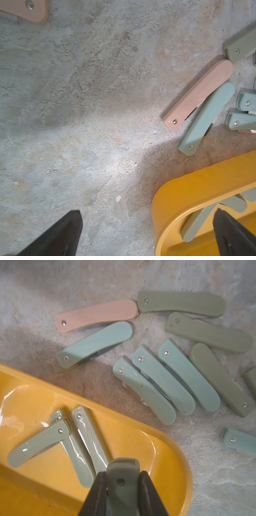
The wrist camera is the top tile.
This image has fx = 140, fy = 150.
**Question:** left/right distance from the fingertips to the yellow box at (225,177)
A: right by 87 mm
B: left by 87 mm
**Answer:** A: right by 87 mm

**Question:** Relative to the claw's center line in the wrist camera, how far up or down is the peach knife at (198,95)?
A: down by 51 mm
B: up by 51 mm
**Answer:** B: up by 51 mm

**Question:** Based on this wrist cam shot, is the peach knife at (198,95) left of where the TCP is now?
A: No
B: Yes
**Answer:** A: No

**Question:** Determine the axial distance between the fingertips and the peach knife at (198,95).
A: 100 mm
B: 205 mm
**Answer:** A: 100 mm

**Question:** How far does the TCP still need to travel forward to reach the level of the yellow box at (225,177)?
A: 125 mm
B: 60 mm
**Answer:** B: 60 mm

